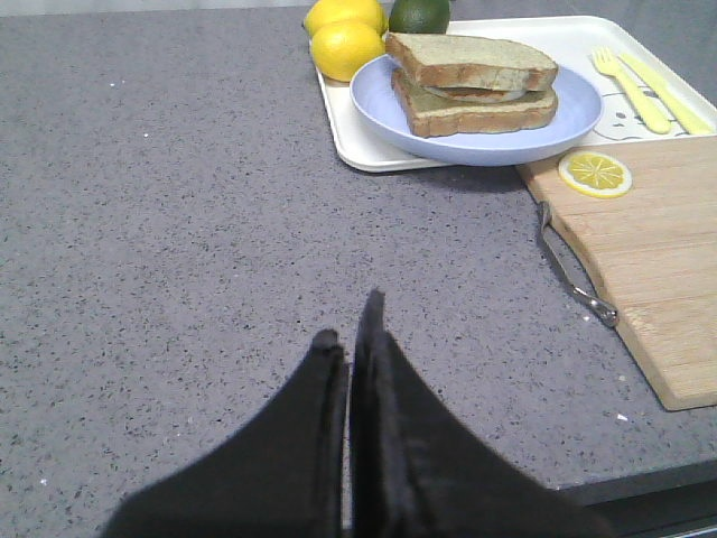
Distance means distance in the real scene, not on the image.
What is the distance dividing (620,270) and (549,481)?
0.157 meters

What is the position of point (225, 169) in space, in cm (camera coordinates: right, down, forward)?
(-11.4, -6.3, 47.0)

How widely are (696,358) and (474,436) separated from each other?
31.5 cm

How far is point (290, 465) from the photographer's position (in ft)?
0.212

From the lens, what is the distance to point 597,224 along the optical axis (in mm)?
409

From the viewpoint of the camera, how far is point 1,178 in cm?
45.1

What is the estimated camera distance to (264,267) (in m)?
0.391

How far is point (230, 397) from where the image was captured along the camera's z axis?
317mm

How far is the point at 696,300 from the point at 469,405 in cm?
16.9

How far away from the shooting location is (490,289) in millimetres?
382

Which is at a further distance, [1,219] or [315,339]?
[1,219]

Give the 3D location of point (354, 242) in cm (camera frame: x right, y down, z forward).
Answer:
(-0.4, -0.1, 41.2)

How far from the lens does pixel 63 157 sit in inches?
18.68

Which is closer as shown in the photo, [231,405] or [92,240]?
[231,405]

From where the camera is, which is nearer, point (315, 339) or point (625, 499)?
point (315, 339)

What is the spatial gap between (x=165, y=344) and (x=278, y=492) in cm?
30.7

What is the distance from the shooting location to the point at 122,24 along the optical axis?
664 millimetres

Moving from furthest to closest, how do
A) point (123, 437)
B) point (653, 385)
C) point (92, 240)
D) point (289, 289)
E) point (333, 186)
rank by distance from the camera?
point (333, 186) → point (92, 240) → point (289, 289) → point (653, 385) → point (123, 437)

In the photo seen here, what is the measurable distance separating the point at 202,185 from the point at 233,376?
0.186 m

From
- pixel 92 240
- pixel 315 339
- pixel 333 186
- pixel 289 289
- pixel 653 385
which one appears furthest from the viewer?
pixel 333 186

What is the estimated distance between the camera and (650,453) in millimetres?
301

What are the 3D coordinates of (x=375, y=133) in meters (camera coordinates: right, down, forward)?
(0.015, -0.102, 0.508)

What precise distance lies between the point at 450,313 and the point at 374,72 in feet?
0.918
